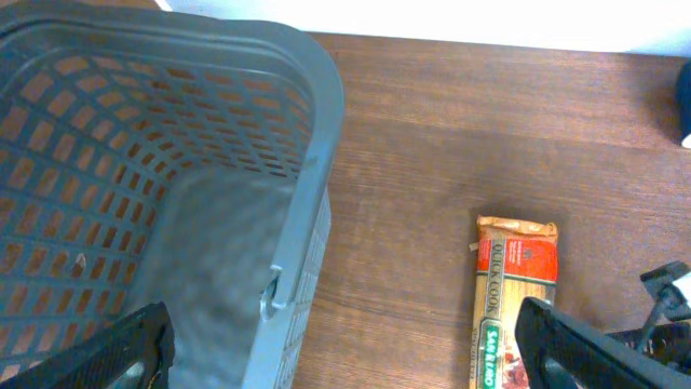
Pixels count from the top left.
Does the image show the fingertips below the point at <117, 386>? no
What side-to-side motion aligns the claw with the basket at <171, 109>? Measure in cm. 17.8 centimeters left
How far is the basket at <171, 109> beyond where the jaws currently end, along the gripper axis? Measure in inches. 11.2 inches
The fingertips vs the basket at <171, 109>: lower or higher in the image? lower
